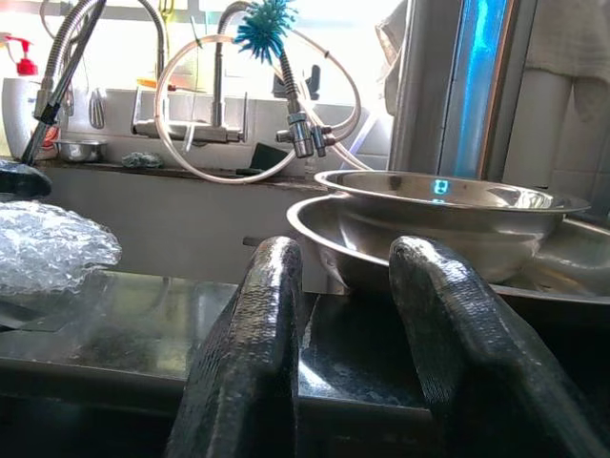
Seen from the camera, the point at (477,312) lies at a depth of 0.063 meters.
Seen from the camera, the point at (152,145) lies at a depth of 0.647 meters.
Seen from the camera, the point at (61,68) lies at a depth of 0.497 meters.
Seen from the camera, the point at (234,301) lies at a depth of 0.070 meters.
Seen from the camera, the point at (274,54) lies at a depth of 0.448 meters.
Seen from the camera, the point at (291,30) lies at a depth of 0.451 meters.
Along the camera's viewing axis, the point at (145,301) is 0.176 meters out.
Between the point at (145,301) and the point at (477,312), the distance is 0.155 meters.
